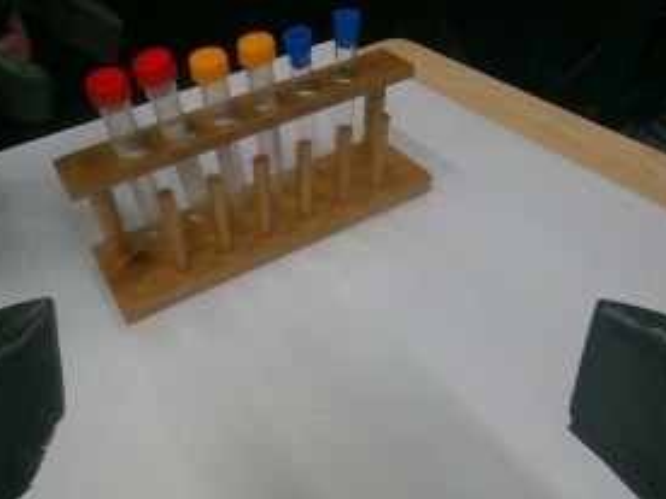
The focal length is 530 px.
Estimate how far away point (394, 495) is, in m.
0.240
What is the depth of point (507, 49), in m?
1.401
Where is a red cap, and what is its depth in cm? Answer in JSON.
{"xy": [107, 90], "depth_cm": 26.9}
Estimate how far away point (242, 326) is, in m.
0.317
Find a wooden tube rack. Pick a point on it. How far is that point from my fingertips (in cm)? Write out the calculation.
Where the fingertips would meet: pixel (303, 319), depth ≈ 11.2 cm
Wooden tube rack: pixel (162, 266), depth ≈ 33.8 cm
Forward = object depth - fingertip depth = 33.8 - 11.2 = 22.6 cm
Right of the fingertips ≈ -7.3 cm
Down from the fingertips ≈ -2.1 cm
Distance = √(forward² + right² + down²) = √(22.6² + (-7.3)² + (-2.1)²) = 23.8 cm
